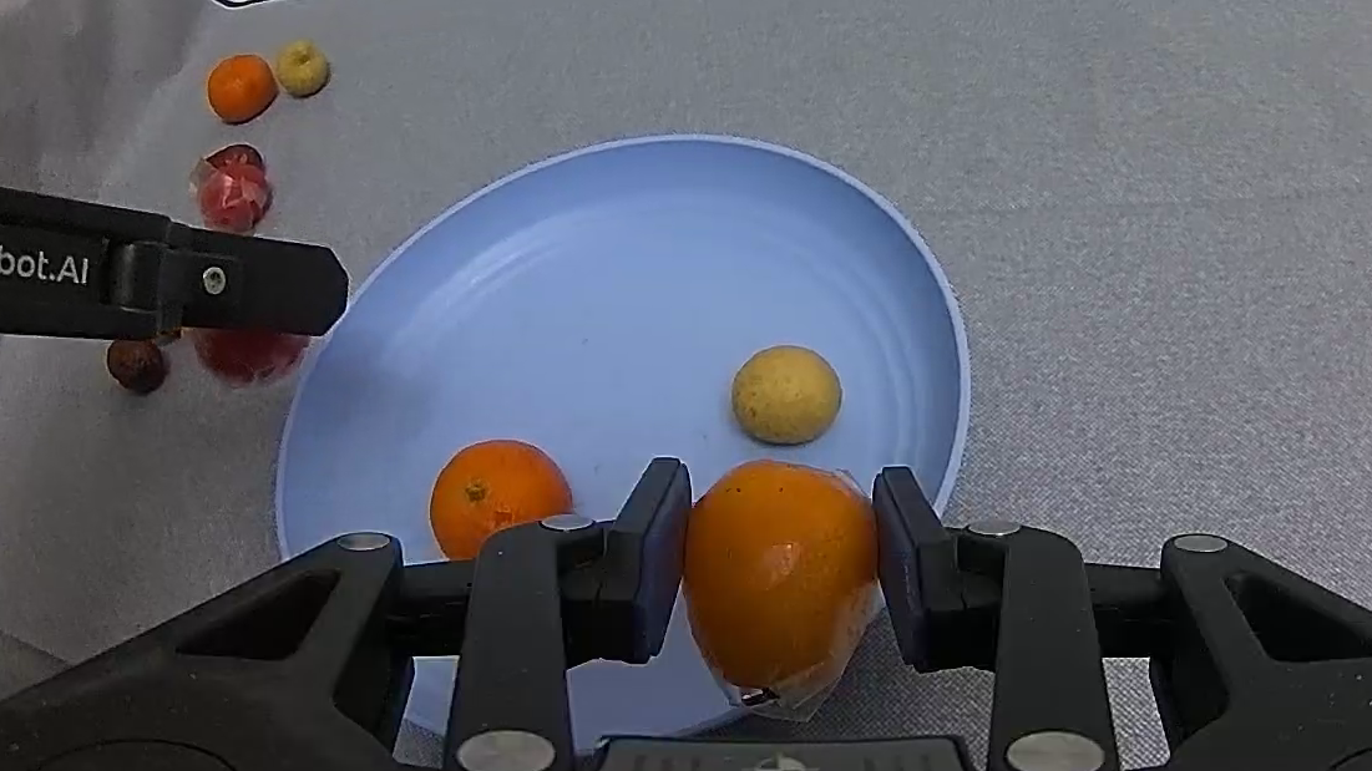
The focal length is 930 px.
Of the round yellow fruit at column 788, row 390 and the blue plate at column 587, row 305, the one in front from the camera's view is the round yellow fruit.
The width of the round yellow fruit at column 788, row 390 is 3 cm.
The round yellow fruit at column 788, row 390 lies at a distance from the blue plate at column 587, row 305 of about 9 cm.
